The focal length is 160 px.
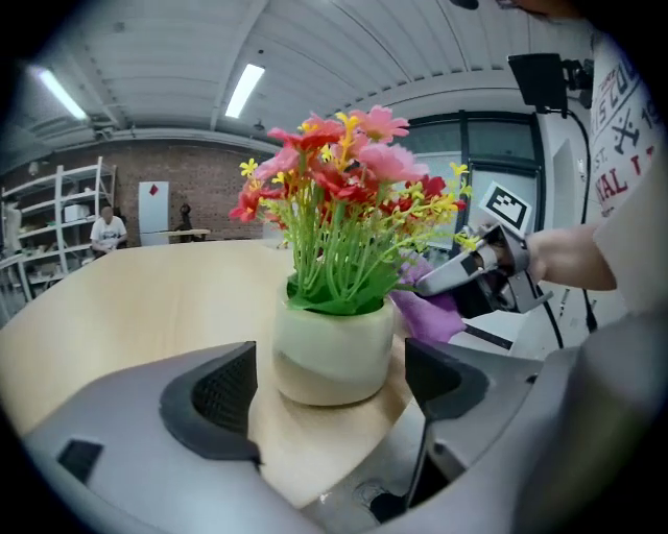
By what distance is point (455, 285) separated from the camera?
15.4 cm

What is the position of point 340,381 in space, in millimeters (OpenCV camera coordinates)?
(4, 81, 97)

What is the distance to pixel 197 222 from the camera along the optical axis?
2.612 metres

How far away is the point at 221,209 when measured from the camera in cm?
289.4

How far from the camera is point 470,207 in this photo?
1.493m

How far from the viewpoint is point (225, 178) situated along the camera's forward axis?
2774mm

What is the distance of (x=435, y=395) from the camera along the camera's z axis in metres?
0.082

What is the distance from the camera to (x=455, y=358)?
83 millimetres

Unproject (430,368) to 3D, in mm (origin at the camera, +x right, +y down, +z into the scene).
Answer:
(69, 74, 92)

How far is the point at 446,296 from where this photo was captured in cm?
16.8

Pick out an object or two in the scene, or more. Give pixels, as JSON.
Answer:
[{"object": "cream flower pot", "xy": [335, 350]}]
